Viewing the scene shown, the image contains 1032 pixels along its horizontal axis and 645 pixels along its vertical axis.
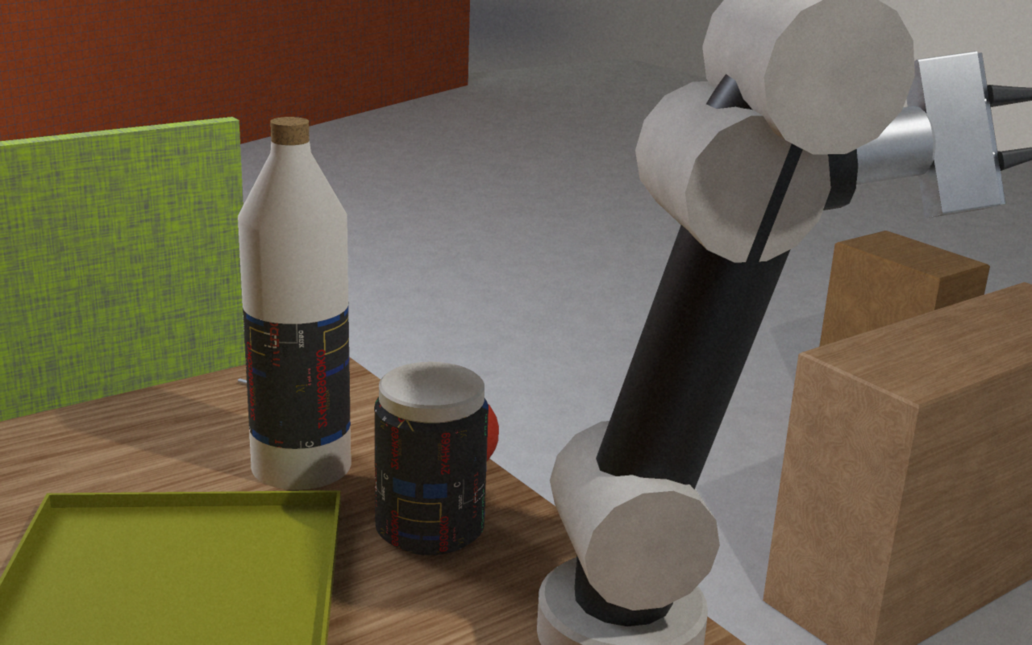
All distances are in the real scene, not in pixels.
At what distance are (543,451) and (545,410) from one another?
19.0 cm

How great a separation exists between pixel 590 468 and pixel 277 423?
321 mm

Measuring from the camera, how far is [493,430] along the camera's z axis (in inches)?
40.43

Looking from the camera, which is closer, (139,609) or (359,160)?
(139,609)

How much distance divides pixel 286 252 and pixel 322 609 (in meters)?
0.277

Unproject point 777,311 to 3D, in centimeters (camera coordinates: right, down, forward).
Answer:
(73.6, -3.1, 329.6)

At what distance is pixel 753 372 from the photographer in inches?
114.42

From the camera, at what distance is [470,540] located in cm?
93.2

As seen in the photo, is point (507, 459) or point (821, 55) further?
point (507, 459)

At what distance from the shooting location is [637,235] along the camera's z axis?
388.6cm

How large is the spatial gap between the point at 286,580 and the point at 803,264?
9.921 ft

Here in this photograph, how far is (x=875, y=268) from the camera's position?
244.9 cm

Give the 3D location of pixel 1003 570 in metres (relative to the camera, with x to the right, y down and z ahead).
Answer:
(0.846, 0.430, 2.033)

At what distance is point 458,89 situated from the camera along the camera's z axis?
235.68 inches

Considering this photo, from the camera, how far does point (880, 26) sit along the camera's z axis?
64.9cm

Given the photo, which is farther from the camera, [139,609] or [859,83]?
[139,609]

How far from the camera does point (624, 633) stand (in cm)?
78.8

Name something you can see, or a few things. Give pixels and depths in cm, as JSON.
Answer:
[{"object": "jar", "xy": [430, 457], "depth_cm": 88.5}]
